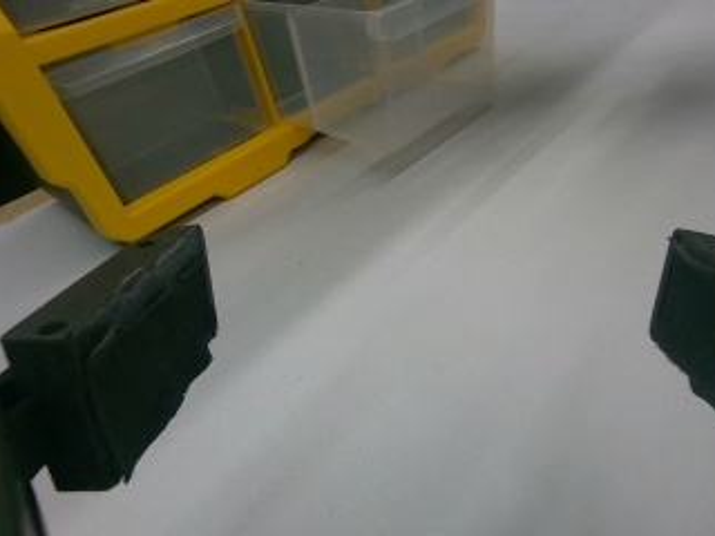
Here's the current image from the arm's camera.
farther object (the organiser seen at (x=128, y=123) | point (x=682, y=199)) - the organiser seen at (x=128, y=123)
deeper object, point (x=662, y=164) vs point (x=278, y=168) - point (x=278, y=168)
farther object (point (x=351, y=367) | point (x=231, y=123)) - point (x=231, y=123)
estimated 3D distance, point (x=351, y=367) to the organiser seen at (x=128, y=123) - 19.8 cm
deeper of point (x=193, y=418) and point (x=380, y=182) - point (x=380, y=182)
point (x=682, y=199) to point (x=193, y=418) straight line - 25.4 cm
